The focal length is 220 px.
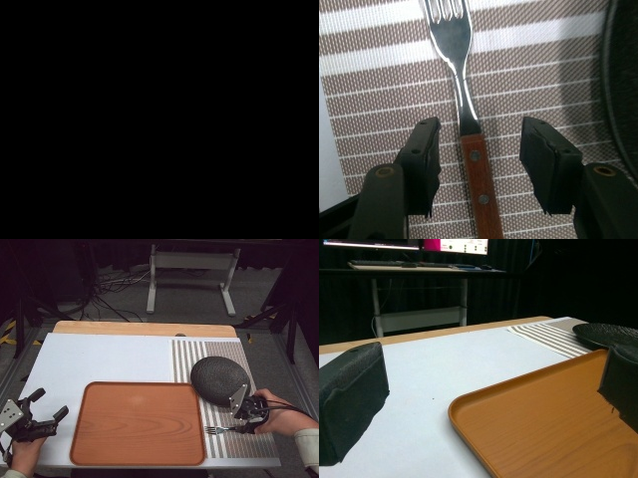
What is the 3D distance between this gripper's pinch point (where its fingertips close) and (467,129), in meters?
0.016

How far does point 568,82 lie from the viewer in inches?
5.10

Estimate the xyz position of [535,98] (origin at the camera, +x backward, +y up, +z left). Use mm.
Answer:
(-130, 13, -33)

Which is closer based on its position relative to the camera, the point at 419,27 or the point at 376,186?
the point at 376,186

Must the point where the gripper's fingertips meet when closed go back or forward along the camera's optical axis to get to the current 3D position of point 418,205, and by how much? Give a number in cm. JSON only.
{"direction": "back", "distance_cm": 4.1}

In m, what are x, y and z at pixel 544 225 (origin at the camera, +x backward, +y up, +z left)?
(-0.143, -0.069, -0.043)

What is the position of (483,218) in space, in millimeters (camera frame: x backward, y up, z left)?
(-107, -49, -2)

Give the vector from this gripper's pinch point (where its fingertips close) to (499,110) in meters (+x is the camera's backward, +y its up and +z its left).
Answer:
(-0.016, 0.014, -0.012)

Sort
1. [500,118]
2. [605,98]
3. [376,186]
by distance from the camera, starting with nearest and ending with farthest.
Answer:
[376,186], [605,98], [500,118]

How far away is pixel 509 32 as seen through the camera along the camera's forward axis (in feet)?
0.401

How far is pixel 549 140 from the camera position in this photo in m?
0.081

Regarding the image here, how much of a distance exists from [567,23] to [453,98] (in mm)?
77

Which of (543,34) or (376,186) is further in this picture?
(543,34)

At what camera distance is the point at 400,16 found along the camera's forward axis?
0.382ft

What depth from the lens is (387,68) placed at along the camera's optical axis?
120mm

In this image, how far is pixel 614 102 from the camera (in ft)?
0.370

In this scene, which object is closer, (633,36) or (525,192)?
(633,36)

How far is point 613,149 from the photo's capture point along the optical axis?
0.456 ft

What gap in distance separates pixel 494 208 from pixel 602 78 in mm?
82

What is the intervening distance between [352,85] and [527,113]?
0.104 metres

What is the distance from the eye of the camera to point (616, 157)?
140mm

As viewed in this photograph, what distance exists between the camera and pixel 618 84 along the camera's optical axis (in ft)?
0.370

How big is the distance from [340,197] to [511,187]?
10.9cm

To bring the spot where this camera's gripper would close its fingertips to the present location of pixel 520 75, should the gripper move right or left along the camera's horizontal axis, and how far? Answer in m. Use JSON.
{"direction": "right", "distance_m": 0.024}

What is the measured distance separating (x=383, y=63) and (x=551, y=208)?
111 millimetres

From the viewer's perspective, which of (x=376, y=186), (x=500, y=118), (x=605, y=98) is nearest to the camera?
(x=376, y=186)
